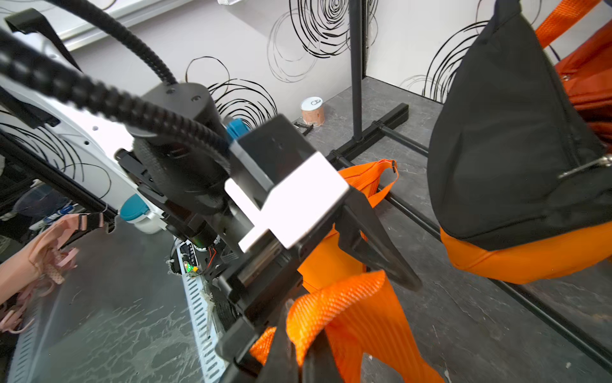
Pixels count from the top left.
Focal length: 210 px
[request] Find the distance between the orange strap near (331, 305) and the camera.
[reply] Around 7.7 centimeters.
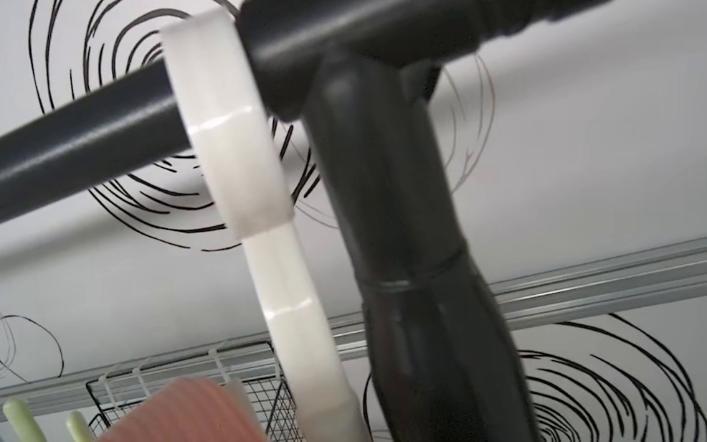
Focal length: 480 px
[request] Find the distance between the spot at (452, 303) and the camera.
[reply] Around 9.8 centimeters.
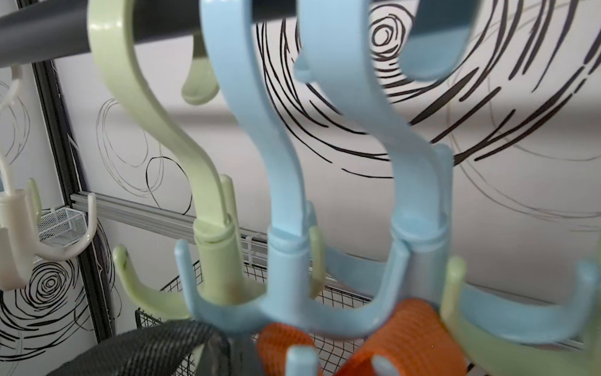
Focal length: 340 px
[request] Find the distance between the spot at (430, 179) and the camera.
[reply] Around 9.6 centimeters.
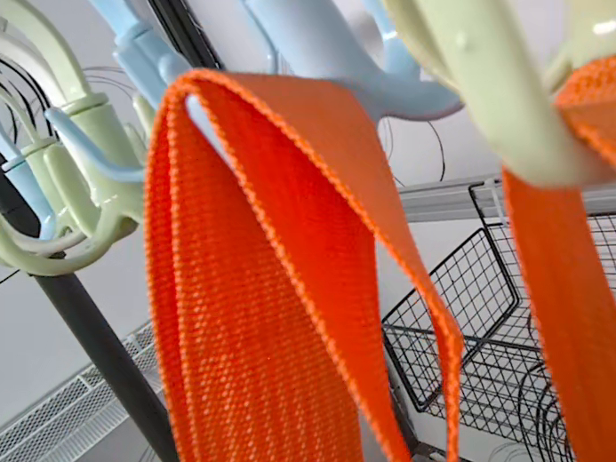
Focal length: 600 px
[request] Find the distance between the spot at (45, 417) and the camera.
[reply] Around 76.7 centimeters.
